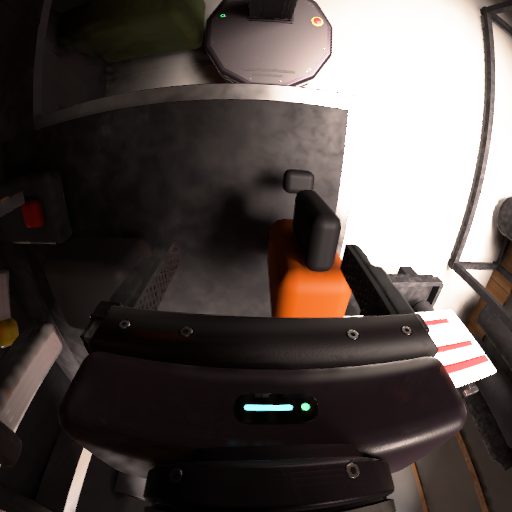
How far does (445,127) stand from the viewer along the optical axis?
1.048 metres

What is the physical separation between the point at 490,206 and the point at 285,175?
6.464ft

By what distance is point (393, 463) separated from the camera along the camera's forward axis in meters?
0.045

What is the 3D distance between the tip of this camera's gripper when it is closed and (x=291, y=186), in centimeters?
20.8

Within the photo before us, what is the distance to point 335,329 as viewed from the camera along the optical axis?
0.238ft

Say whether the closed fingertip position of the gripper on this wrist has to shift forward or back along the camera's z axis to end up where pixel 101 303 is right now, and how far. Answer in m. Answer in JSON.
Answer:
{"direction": "back", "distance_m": 0.075}

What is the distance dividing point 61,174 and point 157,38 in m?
0.781

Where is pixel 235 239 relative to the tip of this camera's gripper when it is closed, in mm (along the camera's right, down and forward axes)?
(-43, -29, 308)

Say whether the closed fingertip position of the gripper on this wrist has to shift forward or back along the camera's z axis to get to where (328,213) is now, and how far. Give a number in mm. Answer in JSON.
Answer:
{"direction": "forward", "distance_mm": 47}

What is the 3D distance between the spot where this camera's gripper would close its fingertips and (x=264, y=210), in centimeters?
29.2

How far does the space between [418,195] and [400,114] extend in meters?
0.500

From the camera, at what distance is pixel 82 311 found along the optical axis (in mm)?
344

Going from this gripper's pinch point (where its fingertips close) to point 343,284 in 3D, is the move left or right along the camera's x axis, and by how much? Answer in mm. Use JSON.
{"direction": "right", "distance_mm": 80}

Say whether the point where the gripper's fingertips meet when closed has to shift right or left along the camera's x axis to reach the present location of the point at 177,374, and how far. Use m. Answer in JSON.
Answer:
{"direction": "left", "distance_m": 0.023}

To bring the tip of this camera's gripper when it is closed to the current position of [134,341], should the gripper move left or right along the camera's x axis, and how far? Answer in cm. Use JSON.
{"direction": "left", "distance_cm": 3.9}

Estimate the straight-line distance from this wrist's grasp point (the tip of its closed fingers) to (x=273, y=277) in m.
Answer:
0.112

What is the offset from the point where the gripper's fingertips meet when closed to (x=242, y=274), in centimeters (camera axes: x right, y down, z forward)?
(-3.1, 4.0, 34.6)

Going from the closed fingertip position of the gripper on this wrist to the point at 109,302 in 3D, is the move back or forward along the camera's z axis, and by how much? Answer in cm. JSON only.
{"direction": "back", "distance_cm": 7.3}

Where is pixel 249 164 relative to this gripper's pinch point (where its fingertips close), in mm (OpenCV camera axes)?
(-15, -153, 240)

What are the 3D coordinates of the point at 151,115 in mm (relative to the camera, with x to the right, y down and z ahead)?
(-180, -242, 357)
